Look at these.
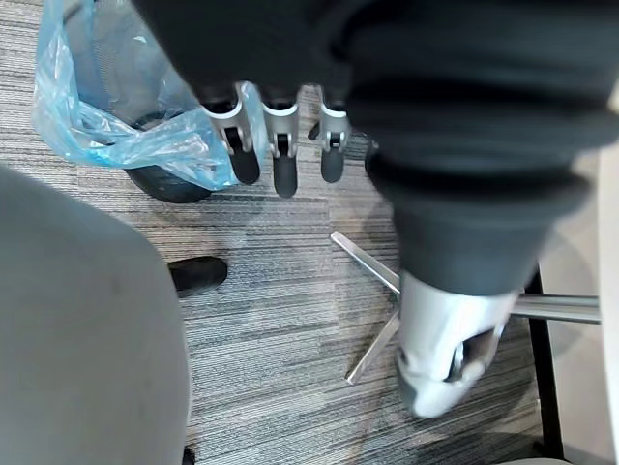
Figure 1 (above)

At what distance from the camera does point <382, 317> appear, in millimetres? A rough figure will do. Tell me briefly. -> Depth: 701 millimeters.
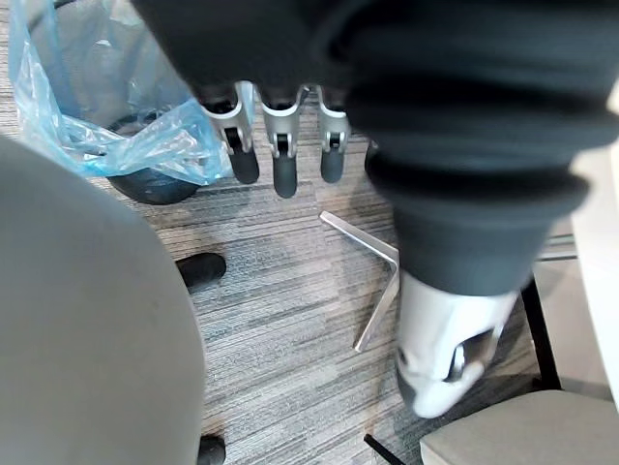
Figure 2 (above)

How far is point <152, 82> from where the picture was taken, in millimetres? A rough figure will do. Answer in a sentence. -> Its depth is about 427 millimeters.
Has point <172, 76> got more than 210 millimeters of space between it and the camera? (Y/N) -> Y
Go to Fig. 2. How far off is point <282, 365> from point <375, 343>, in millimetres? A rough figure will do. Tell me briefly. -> approx 234 millimeters
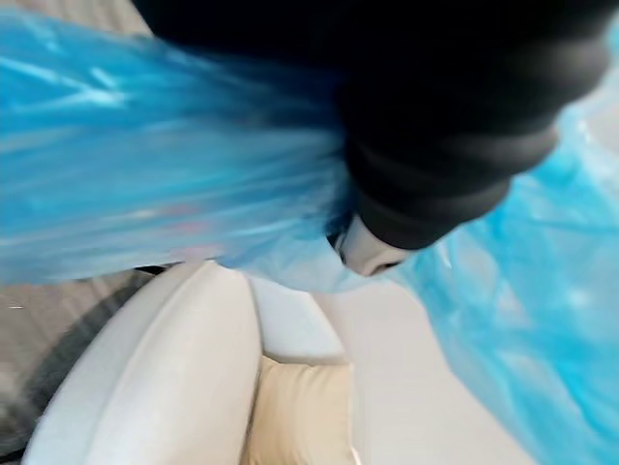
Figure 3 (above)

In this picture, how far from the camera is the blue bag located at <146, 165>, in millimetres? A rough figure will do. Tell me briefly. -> About 118 millimeters.
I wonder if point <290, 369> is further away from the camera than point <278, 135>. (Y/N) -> Y
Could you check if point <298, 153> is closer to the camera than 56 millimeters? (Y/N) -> N
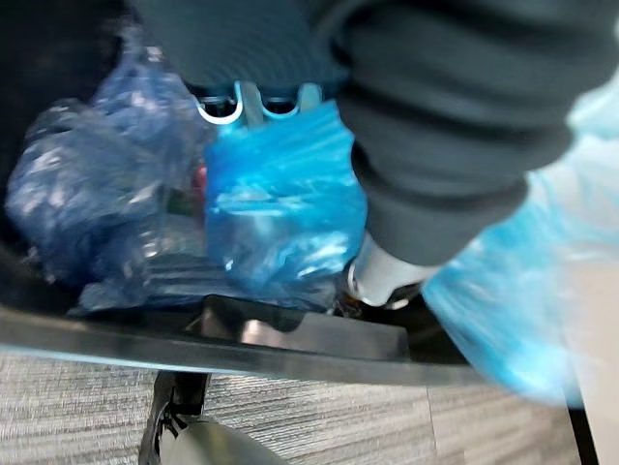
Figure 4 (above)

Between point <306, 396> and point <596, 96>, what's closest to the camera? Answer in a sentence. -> It's point <596, 96>.
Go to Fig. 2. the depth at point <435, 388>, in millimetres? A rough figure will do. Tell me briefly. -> 76 millimeters from the camera.
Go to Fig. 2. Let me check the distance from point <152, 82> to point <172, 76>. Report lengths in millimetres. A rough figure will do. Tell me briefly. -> Best guess: 40 millimeters.
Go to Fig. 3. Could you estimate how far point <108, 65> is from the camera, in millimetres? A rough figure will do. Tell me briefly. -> Maybe 88 millimeters.
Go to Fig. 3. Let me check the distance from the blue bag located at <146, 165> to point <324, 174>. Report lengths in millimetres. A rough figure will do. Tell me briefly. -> roughly 73 millimeters
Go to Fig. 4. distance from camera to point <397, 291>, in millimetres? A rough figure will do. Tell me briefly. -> 99 millimeters.
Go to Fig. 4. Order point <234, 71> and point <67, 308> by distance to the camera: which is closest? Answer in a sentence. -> Point <234, 71> is nearer the lens.
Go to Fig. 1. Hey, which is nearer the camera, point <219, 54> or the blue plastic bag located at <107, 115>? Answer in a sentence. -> Point <219, 54> is closer.
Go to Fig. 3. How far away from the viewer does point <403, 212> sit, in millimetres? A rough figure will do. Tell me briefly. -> Roughly 97 millimeters from the viewpoint.
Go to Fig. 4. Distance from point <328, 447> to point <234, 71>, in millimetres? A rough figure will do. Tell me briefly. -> 635 millimeters or so.
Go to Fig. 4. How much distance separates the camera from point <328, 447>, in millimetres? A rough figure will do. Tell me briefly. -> About 540 millimeters.
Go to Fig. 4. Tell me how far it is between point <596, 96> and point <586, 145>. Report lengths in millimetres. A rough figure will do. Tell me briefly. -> Close to 25 millimeters.
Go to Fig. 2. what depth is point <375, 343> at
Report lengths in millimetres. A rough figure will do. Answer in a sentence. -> The camera is 707 millimeters from point <375, 343>.
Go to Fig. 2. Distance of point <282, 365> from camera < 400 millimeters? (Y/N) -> N
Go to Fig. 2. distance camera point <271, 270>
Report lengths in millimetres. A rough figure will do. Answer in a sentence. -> The depth is 631 millimeters.
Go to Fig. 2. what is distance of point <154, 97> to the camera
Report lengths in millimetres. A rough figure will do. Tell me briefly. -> 450 millimeters from the camera.
